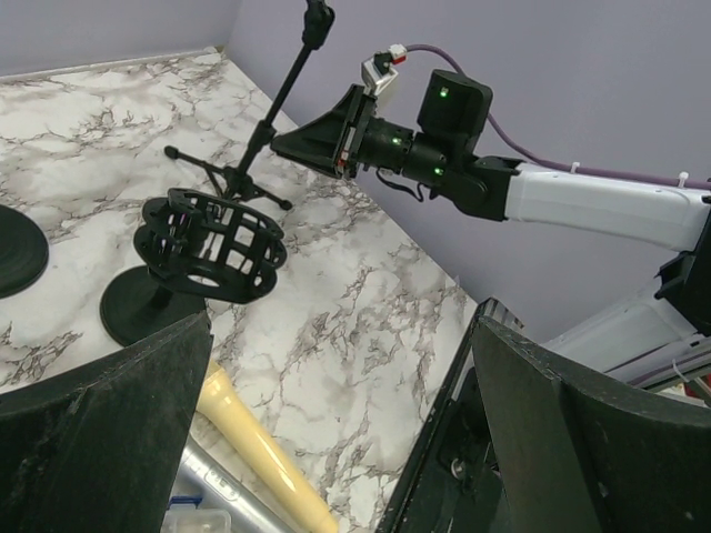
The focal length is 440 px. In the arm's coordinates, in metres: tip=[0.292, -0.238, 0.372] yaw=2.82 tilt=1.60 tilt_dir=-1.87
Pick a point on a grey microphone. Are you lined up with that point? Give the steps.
Grey microphone: pixel (223, 493)
Going straight down, the gripper lands at: (135, 525)
Gap right in the image ≈ 0.063 m
Gap up in the image ≈ 0.027 m
Image right, in the arm's axes = (cos(yaw), sin(yaw)) = (cos(2.82), sin(2.82)) = (-0.949, 0.316)
Image up, in the arm's axes = (-sin(yaw), cos(yaw)) = (-0.316, -0.949)
Move = gap right × image right + gap up × image up = 0.063 × (-0.949, 0.316) + 0.027 × (-0.316, -0.949) = (-0.068, -0.006) m
Target = tip + move = (0.292, -0.238) + (-0.068, -0.006) = (0.224, -0.244) m
Length of the move = √((-0.068)² + (-0.006)²) = 0.068 m
Lined up (within 0.02 m)? 0.068 ≥ 0.02, so no
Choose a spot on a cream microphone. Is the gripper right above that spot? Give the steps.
Cream microphone: pixel (218, 402)
Going straight down, the gripper lands at: (135, 525)
Gap right in the image ≈ 0.037 m
Gap up in the image ≈ 0.105 m
Image right, in the arm's axes = (cos(yaw), sin(yaw)) = (cos(2.82), sin(2.82)) = (-0.949, 0.316)
Image up, in the arm's axes = (-sin(yaw), cos(yaw)) = (-0.316, -0.949)
Move = gap right × image right + gap up × image up = 0.037 × (-0.949, 0.316) + 0.105 × (-0.316, -0.949) = (-0.068, -0.088) m
Target = tip + move = (0.292, -0.238) + (-0.068, -0.088) = (0.224, -0.326) m
Length of the move = √((-0.068)² + (-0.088)²) = 0.111 m
Lined up (within 0.02 m)? 0.111 ≥ 0.02, so no
